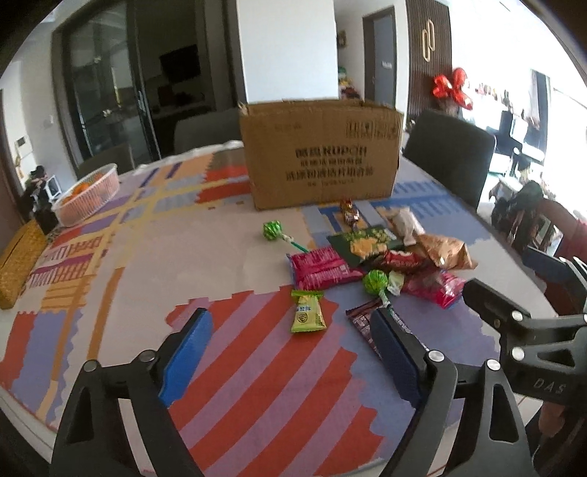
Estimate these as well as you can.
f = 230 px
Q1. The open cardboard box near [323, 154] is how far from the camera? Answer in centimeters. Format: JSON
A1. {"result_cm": 29.0}

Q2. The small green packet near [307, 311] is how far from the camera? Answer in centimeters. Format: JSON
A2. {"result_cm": 19.9}

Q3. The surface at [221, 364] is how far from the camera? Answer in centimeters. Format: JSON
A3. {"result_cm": 17.6}

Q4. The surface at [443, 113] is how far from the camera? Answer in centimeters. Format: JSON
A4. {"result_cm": 60.6}

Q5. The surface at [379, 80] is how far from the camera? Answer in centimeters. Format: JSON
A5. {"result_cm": 257.5}

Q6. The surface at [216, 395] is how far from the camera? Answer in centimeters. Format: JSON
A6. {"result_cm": 15.4}

